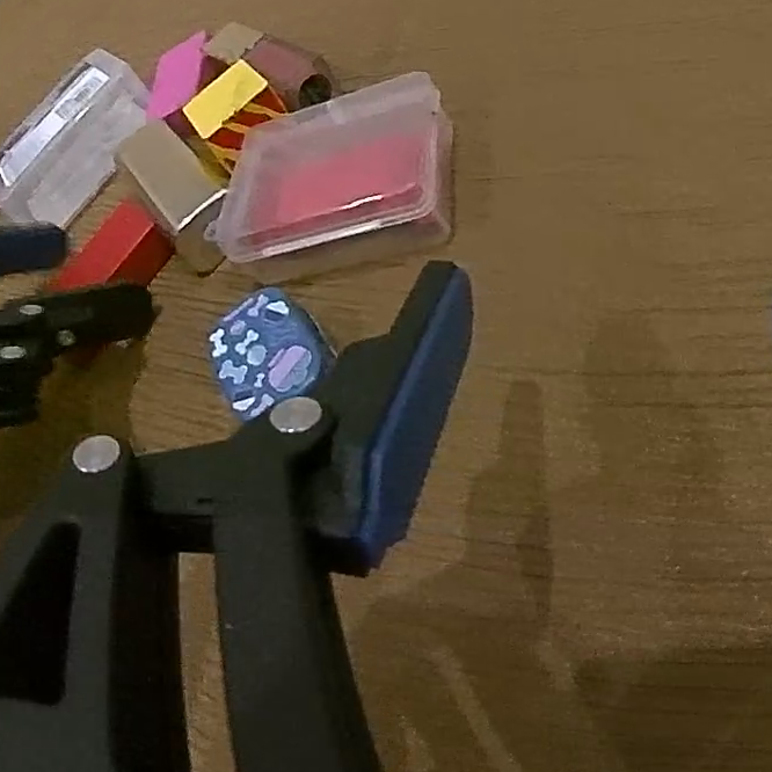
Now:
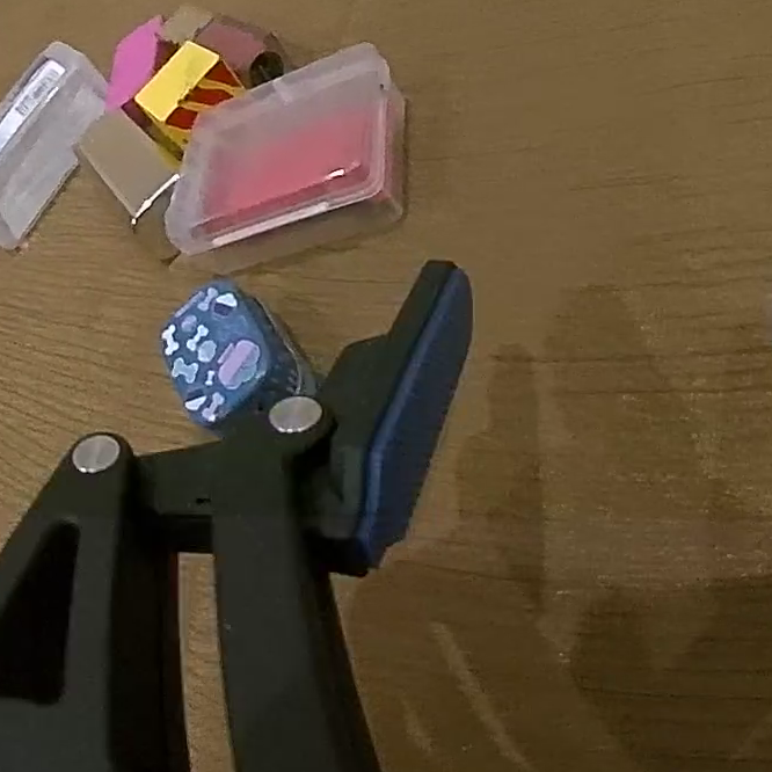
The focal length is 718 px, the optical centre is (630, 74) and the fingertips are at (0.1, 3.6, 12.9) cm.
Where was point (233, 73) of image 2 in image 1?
[281, 95]
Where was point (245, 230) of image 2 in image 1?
[293, 243]
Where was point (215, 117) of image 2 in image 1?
[262, 136]
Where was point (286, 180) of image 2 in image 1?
[337, 197]
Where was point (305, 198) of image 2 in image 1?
[355, 216]
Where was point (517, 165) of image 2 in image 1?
[559, 192]
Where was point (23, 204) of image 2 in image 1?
[56, 205]
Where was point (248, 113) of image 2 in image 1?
[298, 132]
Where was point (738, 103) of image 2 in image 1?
[769, 143]
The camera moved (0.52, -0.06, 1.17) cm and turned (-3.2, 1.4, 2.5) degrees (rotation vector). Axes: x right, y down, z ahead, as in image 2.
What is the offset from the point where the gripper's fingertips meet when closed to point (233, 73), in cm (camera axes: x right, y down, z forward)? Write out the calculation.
In image 1: (281, 95)
Lens distortion: too large to triangulate
Depth ≈ 20.8 cm
Right of the camera ≈ -12.9 cm
Down from the camera ≈ 0.0 cm
From the fingertips = (right, down, depth) - fingertips = (-12.9, 0.0, 20.8) - (0.1, 3.6, 12.9) = (-13.0, -3.6, 7.9) cm
If I closed now, would that point be between the fingertips? no
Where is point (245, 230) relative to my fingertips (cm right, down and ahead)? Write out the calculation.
In image 1: (293, 243)
Lens distortion: too large to triangulate
Depth ≈ 16.6 cm
Right of the camera ≈ -10.1 cm
Down from the camera ≈ 4.1 cm
From the fingertips = (right, down, depth) - fingertips = (-10.1, 4.1, 16.6) - (0.1, 3.6, 12.9) = (-10.2, 0.5, 3.7) cm
If I closed now, would that point be between the fingertips? no
